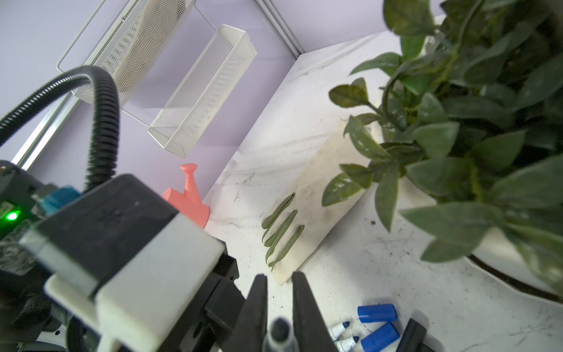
To stretch a string straight from the camera to one object, which needs the longer string, the potted plant or the blue cap seen at (380, 312)?
[A] the potted plant
[B] the blue cap
B
In a nearest-first ordering of the blue cap seen at (380, 312) and the potted plant by distance from the camera, would placing the potted plant first be correct or wrong?
[A] correct
[B] wrong
A
Cropping away the half of the image without the blue cap seen at (380, 312), which half would be kept, left or right?
[A] left
[B] right
B
